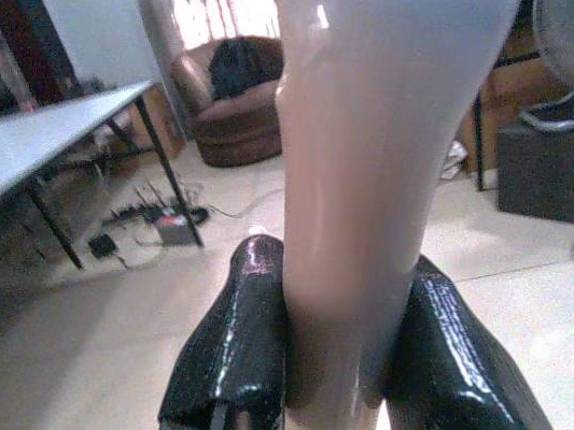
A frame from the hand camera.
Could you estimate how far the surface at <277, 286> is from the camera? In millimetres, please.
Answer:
74
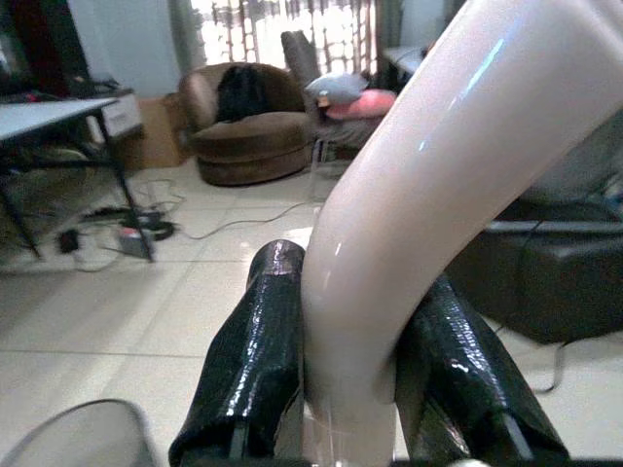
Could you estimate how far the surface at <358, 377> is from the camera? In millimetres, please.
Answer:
73
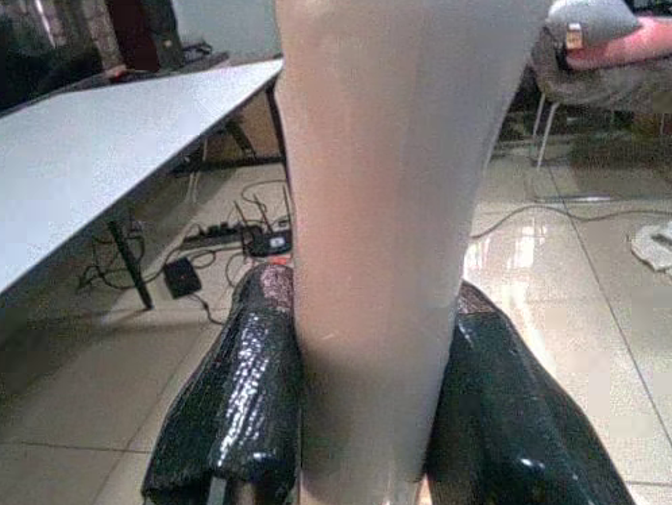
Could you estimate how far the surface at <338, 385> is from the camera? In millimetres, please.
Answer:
69
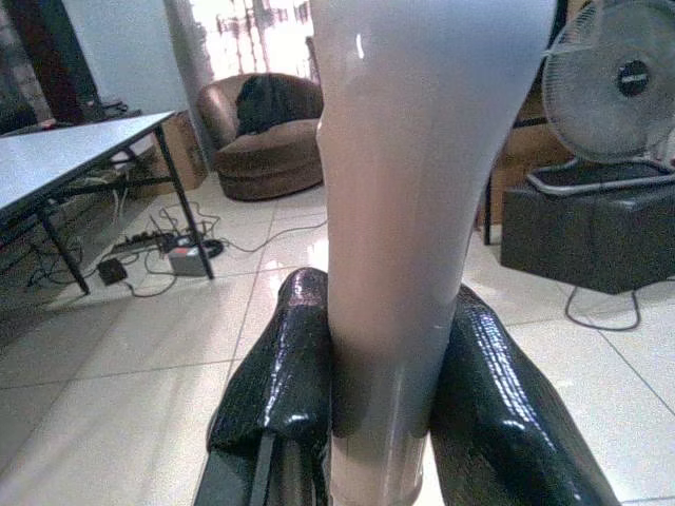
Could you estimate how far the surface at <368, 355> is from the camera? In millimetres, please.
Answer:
66
